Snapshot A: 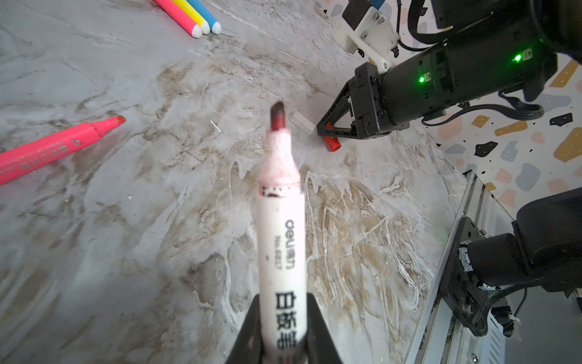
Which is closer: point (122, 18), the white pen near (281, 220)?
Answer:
The white pen near (281, 220) is closest.
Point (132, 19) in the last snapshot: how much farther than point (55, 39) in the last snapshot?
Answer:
Around 5.3 centimetres, I think.
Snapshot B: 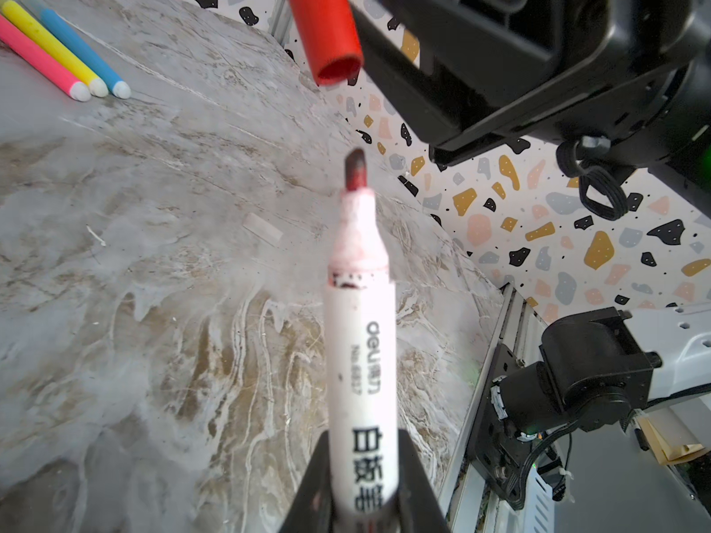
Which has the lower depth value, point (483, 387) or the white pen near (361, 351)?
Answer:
Pretty sure it's the white pen near (361, 351).
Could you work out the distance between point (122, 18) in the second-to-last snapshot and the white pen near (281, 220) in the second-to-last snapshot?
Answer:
The distance is about 33.2 centimetres.
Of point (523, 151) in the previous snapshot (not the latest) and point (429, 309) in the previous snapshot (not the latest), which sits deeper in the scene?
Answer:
The farther one is point (523, 151) in the previous snapshot (not the latest).
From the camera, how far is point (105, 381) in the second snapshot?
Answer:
It's 17.4 centimetres away.
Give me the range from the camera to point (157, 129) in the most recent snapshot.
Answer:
Estimated at 31.5 centimetres.
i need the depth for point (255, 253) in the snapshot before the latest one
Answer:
It's roughly 19.1 centimetres from the lens.
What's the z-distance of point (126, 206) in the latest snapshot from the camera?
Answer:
Looks like 24.6 centimetres.
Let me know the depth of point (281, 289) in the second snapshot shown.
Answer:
Approximately 28.0 centimetres.
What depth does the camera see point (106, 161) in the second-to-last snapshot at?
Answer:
16.9 centimetres.
